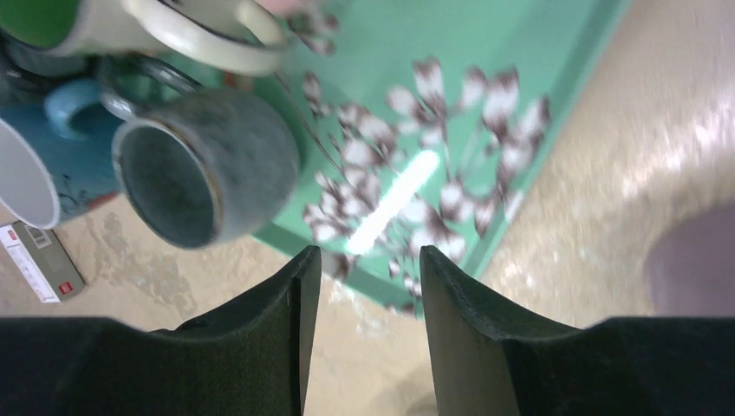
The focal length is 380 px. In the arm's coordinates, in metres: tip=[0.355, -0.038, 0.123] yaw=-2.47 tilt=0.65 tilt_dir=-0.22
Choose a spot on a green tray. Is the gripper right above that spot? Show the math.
Green tray: at (425, 90)
Spot straight below the gripper: (444, 178)
Error right in the image ≈ -0.015 m
Error up in the image ≈ 0.052 m
Image right, in the arm's axes = (cos(yaw), sin(yaw)) = (cos(-2.47), sin(-2.47)) = (-0.783, -0.622)
Image up, in the arm's axes = (-sin(yaw), cos(yaw)) = (0.622, -0.783)
Move = error right * image right + error up * image up = -0.015 * (-0.783, -0.622) + 0.052 * (0.622, -0.783) = (0.044, -0.031) m
Goal = tip + move = (0.355, -0.038) + (0.044, -0.031) = (0.399, -0.069) m
Length of the move = sqrt(0.044^2 + (-0.031)^2) = 0.054 m
Lined up (within 0.02 m)? 0.054 >= 0.02, so no
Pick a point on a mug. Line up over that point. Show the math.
Mug: at (57, 173)
Spot straight below the gripper: (444, 178)
Error right in the image ≈ -0.213 m
Error up in the image ≈ 0.006 m
Image right, in the arm's axes = (cos(yaw), sin(yaw)) = (cos(-2.47), sin(-2.47)) = (-0.783, -0.622)
Image up, in the arm's axes = (-sin(yaw), cos(yaw)) = (0.622, -0.783)
Move = error right * image right + error up * image up = -0.213 * (-0.783, -0.622) + 0.006 * (0.622, -0.783) = (0.171, 0.128) m
Goal = tip + move = (0.355, -0.038) + (0.171, 0.128) = (0.526, 0.090) m
Length of the move = sqrt(0.171^2 + 0.128^2) = 0.214 m
Lined up before moving (within 0.02 m)? 0.214 >= 0.02, so no
